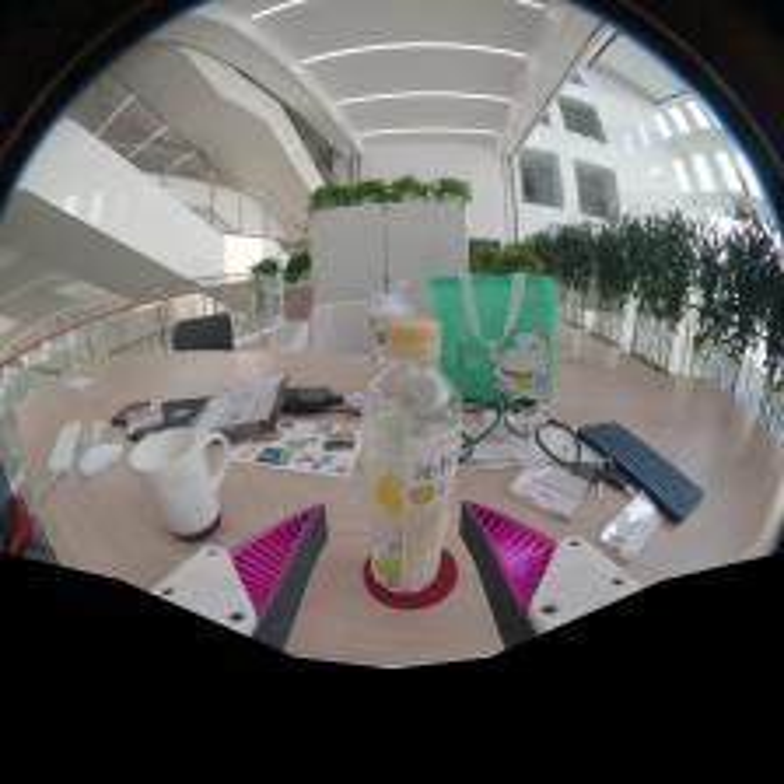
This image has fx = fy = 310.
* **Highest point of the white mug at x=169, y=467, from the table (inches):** 4.2
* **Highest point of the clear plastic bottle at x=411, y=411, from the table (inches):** 8.7
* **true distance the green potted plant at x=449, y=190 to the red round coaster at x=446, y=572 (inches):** 125.3
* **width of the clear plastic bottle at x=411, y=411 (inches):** 2.1
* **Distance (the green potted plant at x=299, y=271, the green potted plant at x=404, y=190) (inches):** 56.5
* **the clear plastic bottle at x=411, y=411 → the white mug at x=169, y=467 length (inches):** 9.3
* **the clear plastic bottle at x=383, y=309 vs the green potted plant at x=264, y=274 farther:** green potted plant
